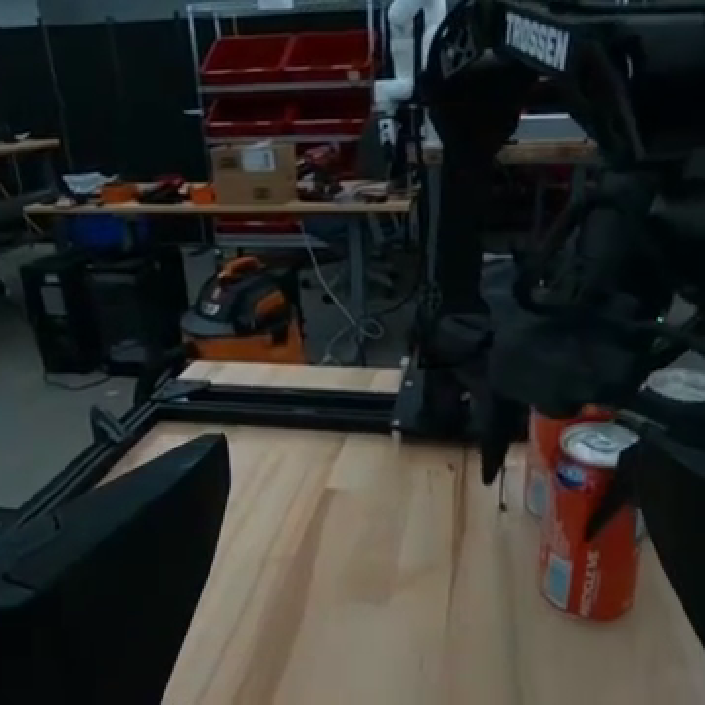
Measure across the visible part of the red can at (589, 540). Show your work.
True size ≈ 13.7 cm
Edge pixels: (589, 423), (589, 617)
Size in the image = 617 - 423 = 194 px
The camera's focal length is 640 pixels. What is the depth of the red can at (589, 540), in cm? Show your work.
Depth = focal length × true size / size in the image = 640 × 13.7 / 194 = 45.2 cm
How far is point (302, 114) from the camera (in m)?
4.34
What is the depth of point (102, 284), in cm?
296.9
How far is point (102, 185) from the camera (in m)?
3.14
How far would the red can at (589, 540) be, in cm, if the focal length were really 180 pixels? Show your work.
Depth = focal length × true size / size in the image = 180 × 13.7 / 194 = 12.7 cm
